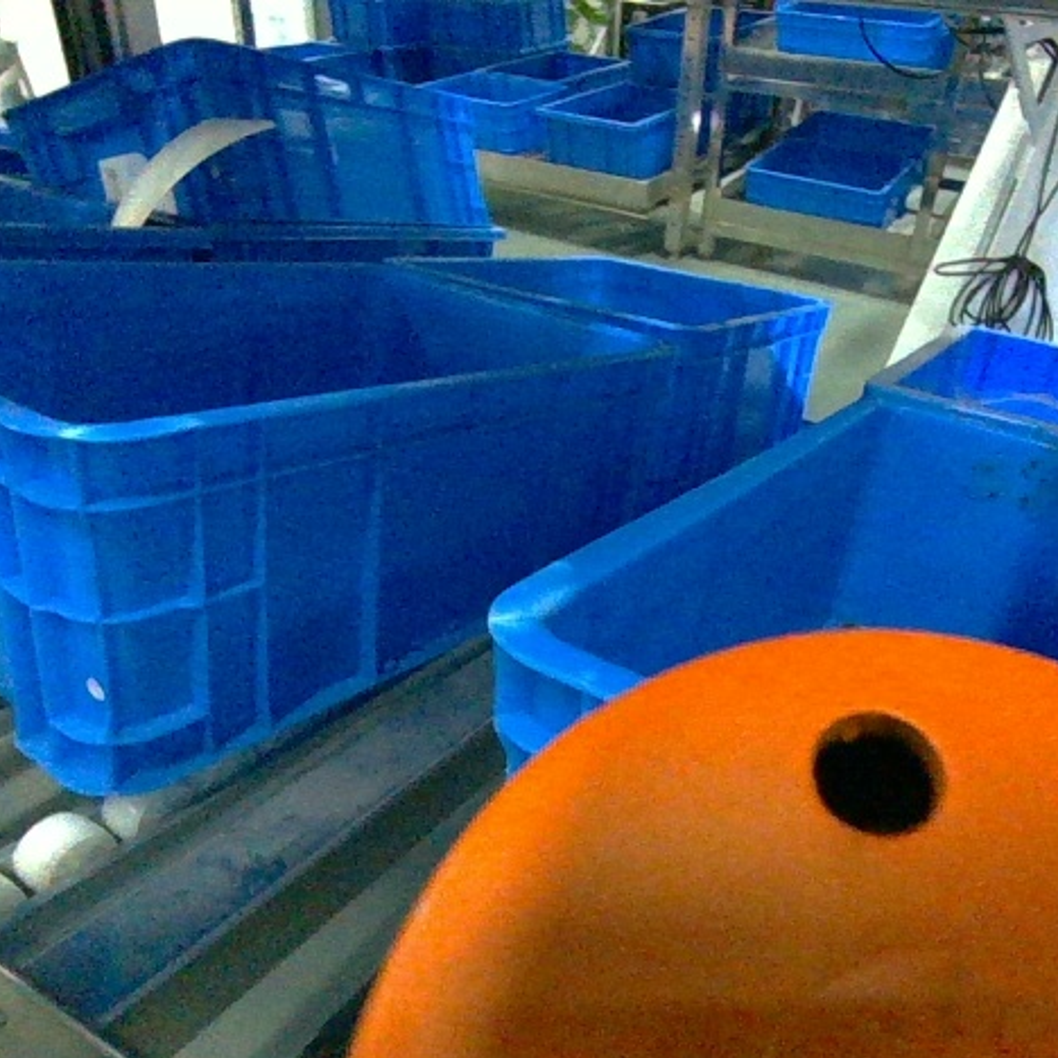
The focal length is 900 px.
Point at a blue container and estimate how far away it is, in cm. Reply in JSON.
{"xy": [362, 148], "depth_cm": 99.3}
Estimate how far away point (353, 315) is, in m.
0.764
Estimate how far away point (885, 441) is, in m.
0.584
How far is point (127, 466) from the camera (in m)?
0.326
